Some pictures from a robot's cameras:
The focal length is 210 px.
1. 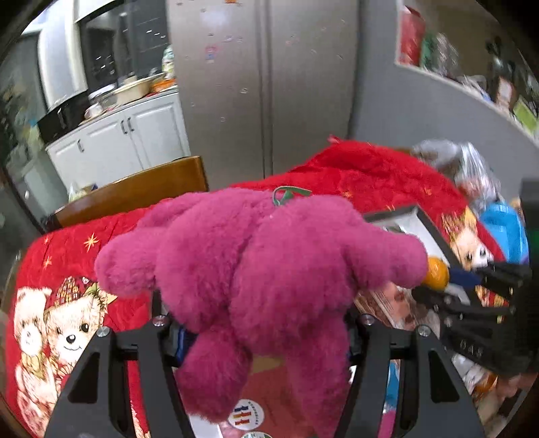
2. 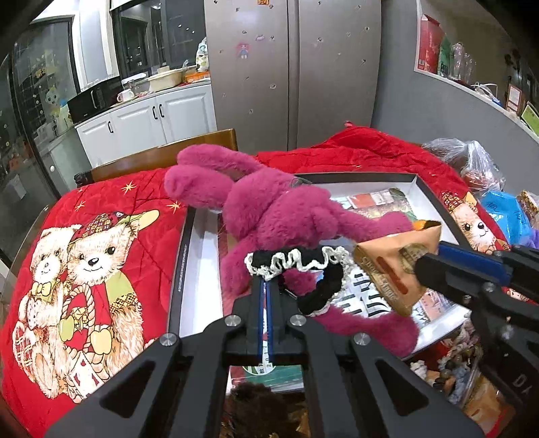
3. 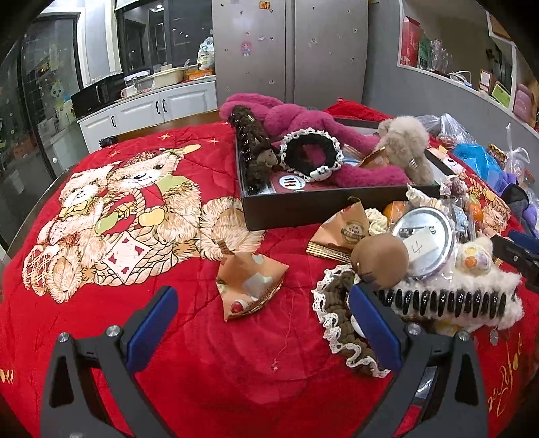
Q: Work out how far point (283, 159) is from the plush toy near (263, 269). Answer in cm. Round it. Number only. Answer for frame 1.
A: 114
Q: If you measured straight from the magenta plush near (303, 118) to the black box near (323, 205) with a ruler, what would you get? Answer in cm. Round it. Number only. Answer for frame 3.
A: 13
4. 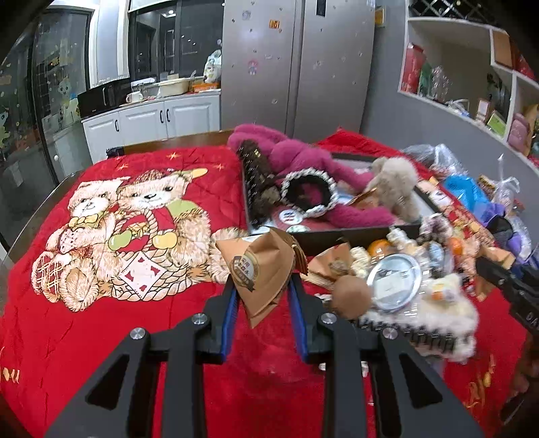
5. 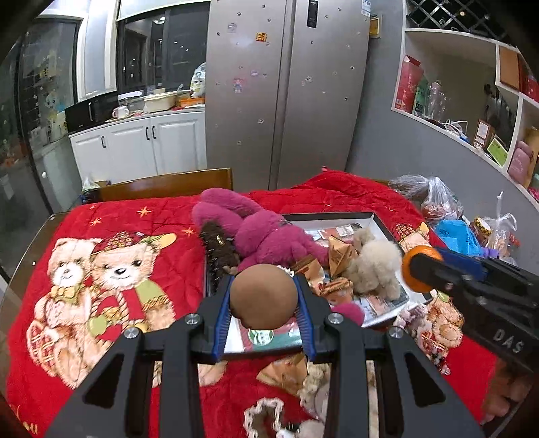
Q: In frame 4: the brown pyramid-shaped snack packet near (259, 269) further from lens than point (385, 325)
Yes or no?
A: No
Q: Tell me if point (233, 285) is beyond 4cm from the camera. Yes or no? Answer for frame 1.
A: Yes
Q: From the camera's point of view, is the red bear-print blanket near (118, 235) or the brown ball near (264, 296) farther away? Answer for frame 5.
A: red bear-print blanket
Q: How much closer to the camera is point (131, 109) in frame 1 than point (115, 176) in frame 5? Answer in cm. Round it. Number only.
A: 43
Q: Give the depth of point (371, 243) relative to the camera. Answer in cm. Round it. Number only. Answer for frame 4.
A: 21
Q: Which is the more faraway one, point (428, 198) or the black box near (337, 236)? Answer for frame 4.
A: point (428, 198)
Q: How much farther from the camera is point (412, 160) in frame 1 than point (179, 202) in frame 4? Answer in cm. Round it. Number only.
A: 6
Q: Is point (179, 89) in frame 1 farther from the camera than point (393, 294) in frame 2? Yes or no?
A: Yes
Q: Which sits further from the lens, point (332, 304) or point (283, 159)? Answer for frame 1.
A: point (283, 159)
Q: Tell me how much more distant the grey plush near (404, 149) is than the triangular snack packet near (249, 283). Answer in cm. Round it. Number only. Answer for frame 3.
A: 8
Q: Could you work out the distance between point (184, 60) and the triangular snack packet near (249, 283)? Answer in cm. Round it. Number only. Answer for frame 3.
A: 203
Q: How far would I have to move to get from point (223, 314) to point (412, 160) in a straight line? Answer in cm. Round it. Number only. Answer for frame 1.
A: 46
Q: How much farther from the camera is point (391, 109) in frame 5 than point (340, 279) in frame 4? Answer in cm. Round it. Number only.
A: 67
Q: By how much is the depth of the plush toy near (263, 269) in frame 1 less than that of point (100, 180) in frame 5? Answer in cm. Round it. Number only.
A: 136
